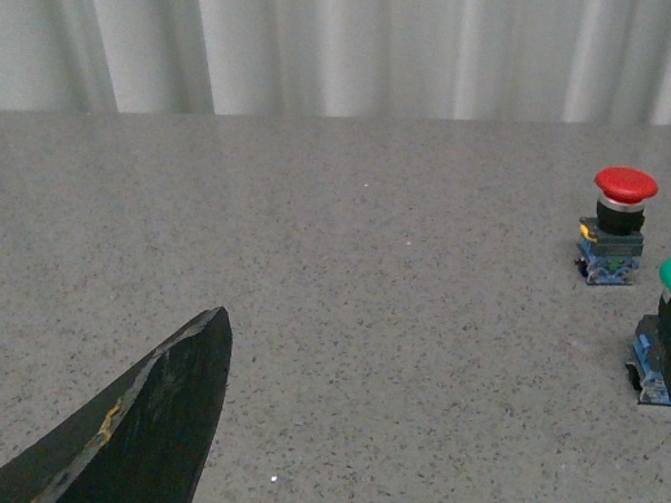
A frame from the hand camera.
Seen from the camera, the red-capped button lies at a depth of 329 millimetres.
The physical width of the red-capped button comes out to 37 millimetres.
